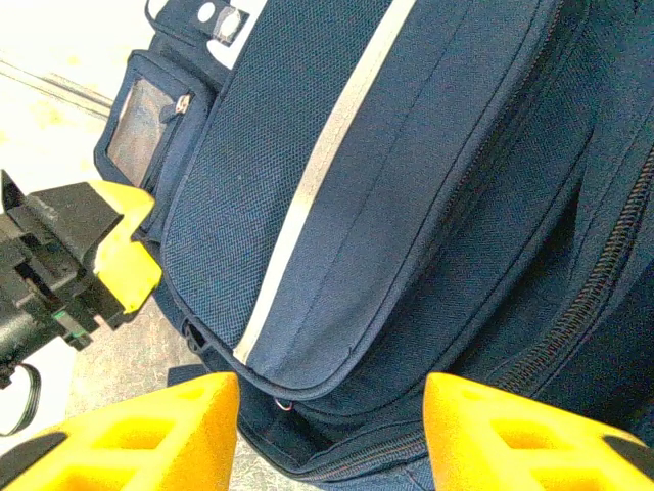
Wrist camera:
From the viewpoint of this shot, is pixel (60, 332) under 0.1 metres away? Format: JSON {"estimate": false}
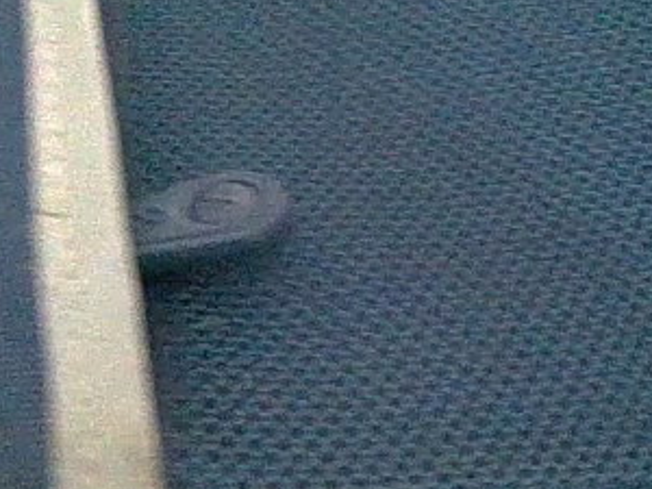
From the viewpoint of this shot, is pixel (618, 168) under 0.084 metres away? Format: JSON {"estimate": false}
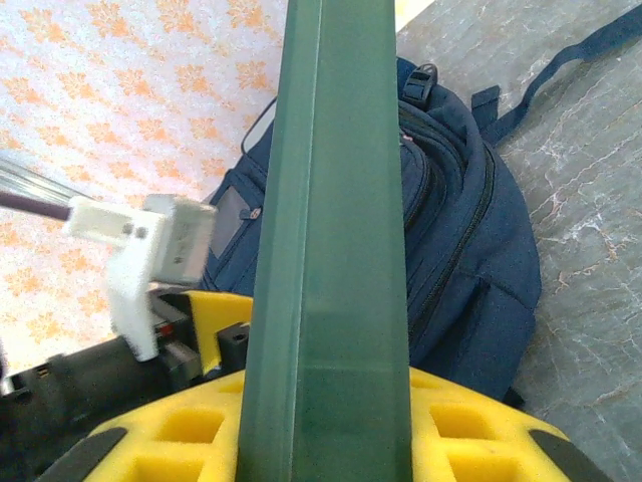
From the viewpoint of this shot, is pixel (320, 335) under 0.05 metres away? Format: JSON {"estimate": false}
